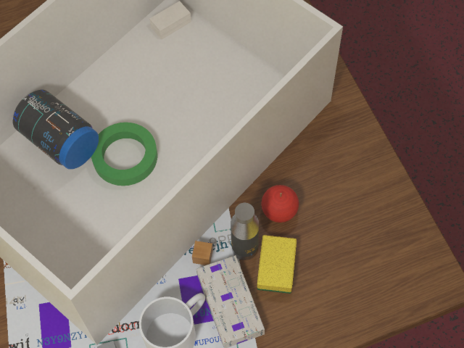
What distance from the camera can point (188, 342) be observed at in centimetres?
126.5

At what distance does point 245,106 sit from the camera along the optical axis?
1.52 m

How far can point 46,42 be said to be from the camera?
1411 mm

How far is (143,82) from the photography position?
5.068 ft

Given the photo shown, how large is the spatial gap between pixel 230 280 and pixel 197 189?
176 mm

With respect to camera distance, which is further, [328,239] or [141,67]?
[141,67]

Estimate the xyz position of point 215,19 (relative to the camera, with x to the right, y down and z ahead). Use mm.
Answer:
(-31, -293, 1584)

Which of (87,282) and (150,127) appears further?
(150,127)

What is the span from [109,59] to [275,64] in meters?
0.31

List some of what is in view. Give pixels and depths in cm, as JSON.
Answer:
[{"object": "block", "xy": [170, 19], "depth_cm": 157.6}]

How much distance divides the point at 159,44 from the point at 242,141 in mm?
392

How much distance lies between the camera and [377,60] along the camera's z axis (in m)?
2.30

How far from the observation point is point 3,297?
1361 millimetres

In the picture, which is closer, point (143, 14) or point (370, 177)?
point (370, 177)

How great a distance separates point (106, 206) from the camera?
1429 mm

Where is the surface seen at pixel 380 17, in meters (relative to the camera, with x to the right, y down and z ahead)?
(0.420, -0.445, 2.365)

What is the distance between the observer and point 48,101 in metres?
1.42

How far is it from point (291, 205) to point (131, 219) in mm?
274
